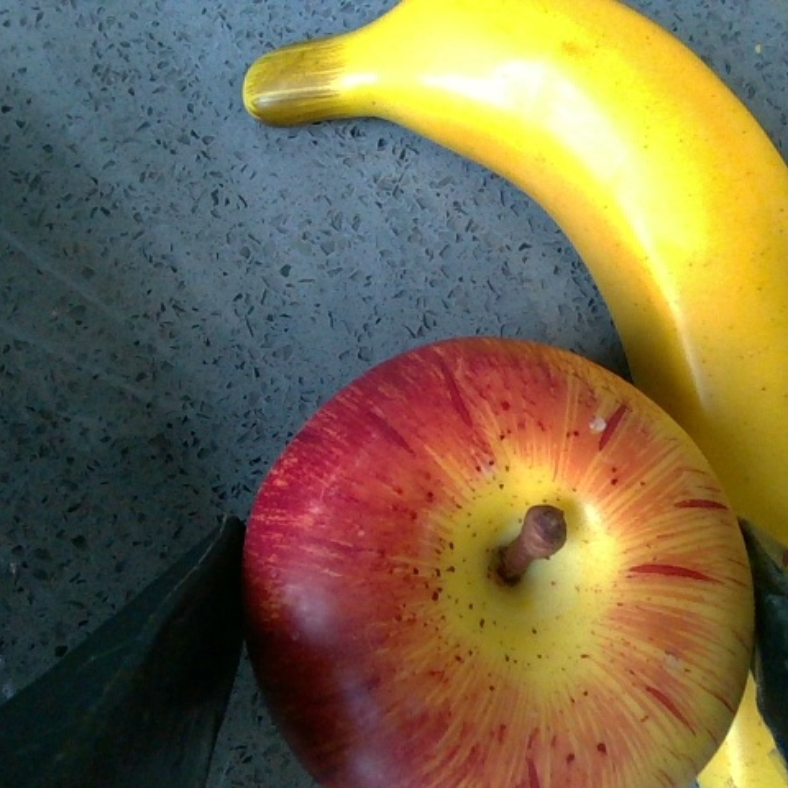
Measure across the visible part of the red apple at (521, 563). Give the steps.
True span ~ 6.3 cm
Opposite edges: (243, 563), (746, 563)
Span in pixels = 746 - 243 = 503 px
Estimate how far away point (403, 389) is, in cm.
8.4
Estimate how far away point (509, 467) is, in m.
0.080
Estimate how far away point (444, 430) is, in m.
0.080
